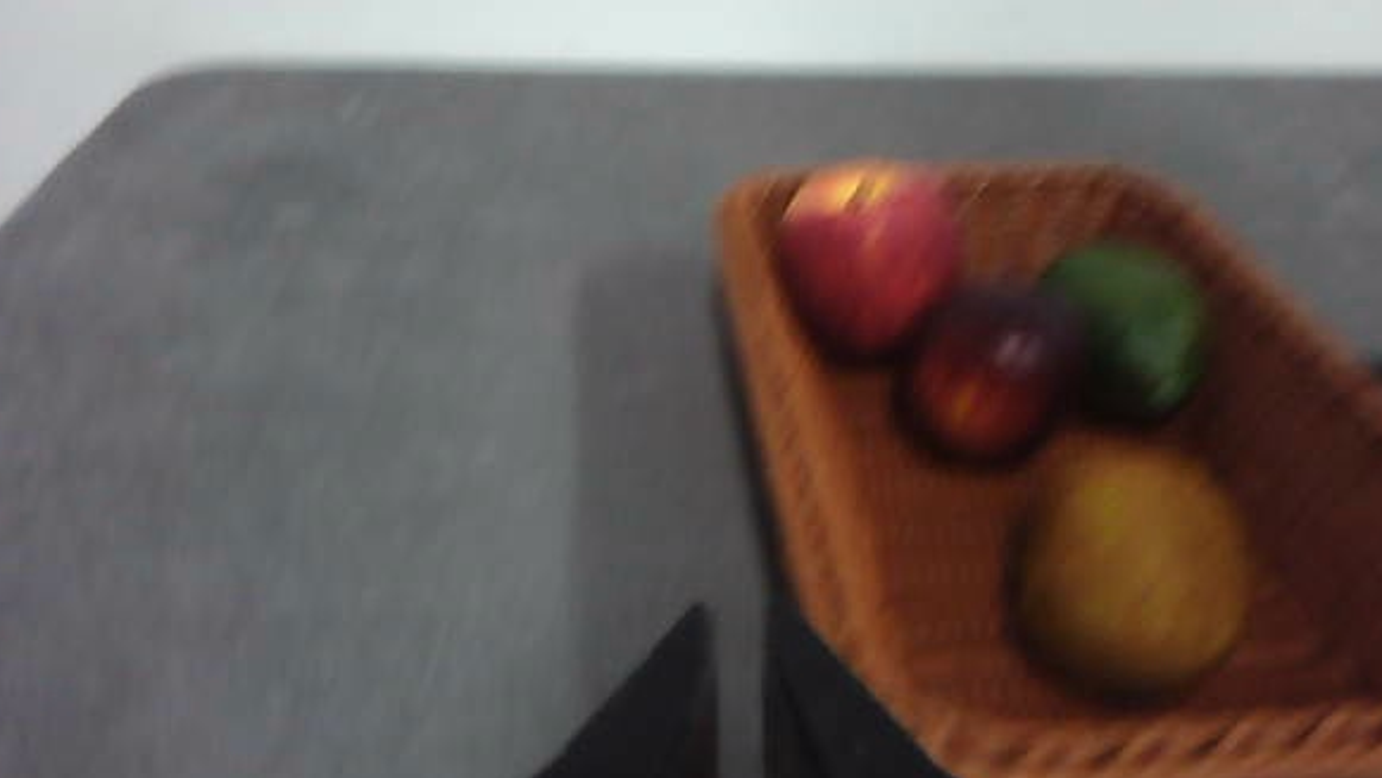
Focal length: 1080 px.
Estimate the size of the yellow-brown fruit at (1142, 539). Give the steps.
True size ≈ 7.1 cm
Edges: (1105, 690), (1165, 449)
Size in the image = √((1165 − 1105)² + (690 − 449)²) = 248 px
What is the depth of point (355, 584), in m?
0.332
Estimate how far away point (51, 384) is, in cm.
40.5
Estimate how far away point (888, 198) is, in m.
0.389
